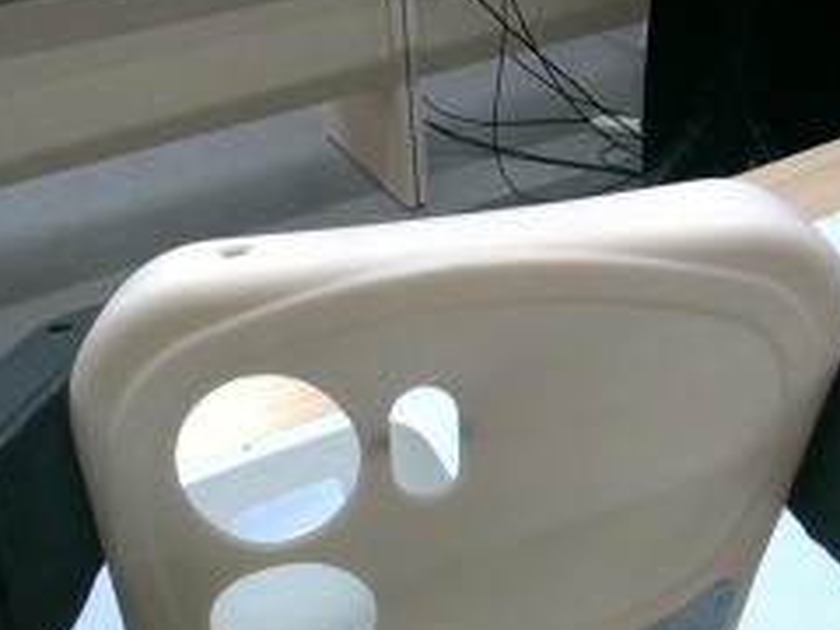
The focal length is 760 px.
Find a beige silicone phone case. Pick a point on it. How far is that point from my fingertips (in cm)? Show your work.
Where the fingertips would meet: at (454, 338), depth ≈ 11.4 cm
Beige silicone phone case: at (607, 330), depth ≈ 7.5 cm
Forward = object depth − fingertip depth = 7.5 − 11.4 = -3.9 cm
Right of the fingertips ≈ 1.2 cm
Down from the fingertips ≈ -0.3 cm
Straight-line distance = √(forward² + right² + down²) = √((-3.9)² + 1.2² + (-0.3)²) = 4.1 cm
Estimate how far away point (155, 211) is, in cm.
202.4
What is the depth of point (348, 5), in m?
1.57
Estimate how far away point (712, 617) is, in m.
0.09
